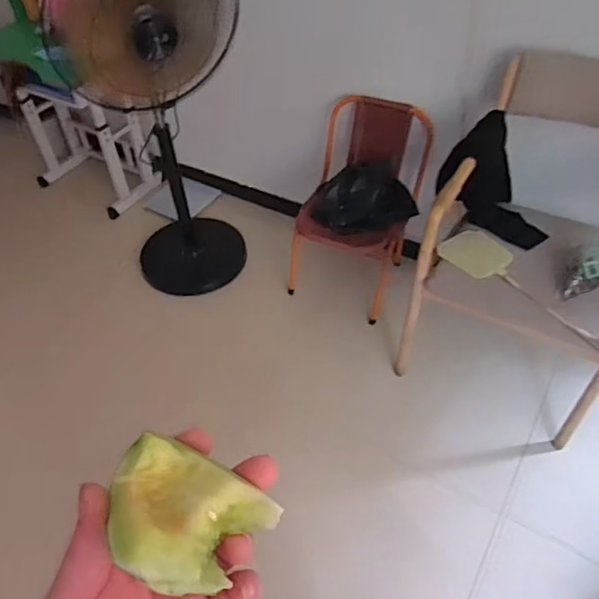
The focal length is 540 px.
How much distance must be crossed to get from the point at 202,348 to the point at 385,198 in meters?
0.891

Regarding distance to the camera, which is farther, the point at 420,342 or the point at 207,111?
the point at 207,111

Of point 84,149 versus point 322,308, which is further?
point 84,149

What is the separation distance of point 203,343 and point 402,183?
939 mm

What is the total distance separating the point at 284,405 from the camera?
1.894 meters

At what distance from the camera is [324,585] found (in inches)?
52.02

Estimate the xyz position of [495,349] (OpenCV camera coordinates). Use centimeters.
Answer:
(54.3, 14.1, 151.6)

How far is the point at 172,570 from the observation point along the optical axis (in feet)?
0.676

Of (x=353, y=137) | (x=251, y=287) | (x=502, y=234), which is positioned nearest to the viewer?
(x=502, y=234)

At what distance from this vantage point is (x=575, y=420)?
1514 mm

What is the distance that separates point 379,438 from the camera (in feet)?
5.660

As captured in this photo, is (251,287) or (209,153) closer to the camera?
(251,287)

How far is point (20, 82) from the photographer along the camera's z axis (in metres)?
2.156

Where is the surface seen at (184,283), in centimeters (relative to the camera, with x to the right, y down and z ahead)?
(-46.5, -6.2, 214.5)

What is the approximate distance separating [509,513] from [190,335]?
49.58 inches

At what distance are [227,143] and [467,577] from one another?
70.35 inches

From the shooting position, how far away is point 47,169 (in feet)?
8.149

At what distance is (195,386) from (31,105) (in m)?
1.421

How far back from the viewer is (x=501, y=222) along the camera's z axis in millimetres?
1568

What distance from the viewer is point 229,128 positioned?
2.235m

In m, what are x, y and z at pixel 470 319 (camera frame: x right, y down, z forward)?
(0.476, 0.057, 1.531)

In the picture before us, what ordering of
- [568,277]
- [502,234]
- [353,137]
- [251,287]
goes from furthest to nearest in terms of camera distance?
[251,287]
[353,137]
[502,234]
[568,277]

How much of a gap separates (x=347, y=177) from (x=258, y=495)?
151.3cm
